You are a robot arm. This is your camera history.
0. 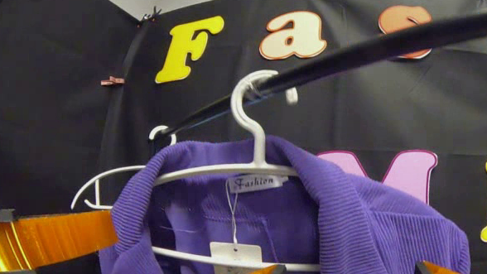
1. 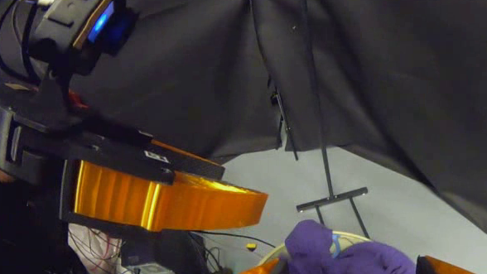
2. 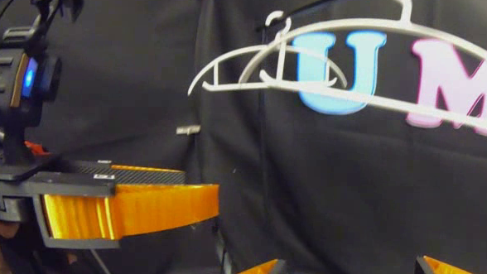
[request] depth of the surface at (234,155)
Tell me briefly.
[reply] Depth: 1.150 meters.
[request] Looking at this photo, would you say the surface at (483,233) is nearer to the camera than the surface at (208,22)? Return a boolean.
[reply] True
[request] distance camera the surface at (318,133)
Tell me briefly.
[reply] The depth is 0.859 meters.
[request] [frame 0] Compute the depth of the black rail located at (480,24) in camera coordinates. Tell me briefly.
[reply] I'd estimate 0.077 meters.
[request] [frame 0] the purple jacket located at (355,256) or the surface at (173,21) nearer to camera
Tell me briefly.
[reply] The purple jacket located at (355,256) is closer.
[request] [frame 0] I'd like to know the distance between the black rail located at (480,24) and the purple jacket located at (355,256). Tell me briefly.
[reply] My estimate is 0.187 meters.
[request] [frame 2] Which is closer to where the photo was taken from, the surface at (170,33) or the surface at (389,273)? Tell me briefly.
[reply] the surface at (389,273)
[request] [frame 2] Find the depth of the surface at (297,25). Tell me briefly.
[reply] Maybe 0.845 meters.
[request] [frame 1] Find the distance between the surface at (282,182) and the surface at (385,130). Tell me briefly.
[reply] It comes to 0.555 meters.
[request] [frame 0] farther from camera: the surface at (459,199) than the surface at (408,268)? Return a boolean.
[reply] True
